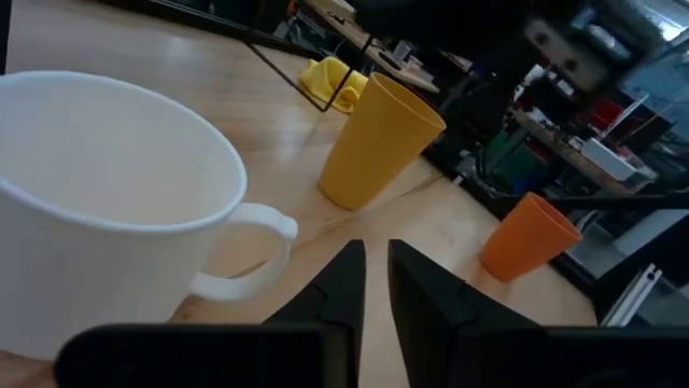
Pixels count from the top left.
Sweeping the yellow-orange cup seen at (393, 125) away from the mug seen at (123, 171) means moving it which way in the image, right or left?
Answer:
right
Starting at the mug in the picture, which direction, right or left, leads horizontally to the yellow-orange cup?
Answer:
right
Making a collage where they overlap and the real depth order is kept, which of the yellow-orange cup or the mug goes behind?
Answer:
the yellow-orange cup
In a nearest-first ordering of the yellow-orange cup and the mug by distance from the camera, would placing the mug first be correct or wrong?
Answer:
correct
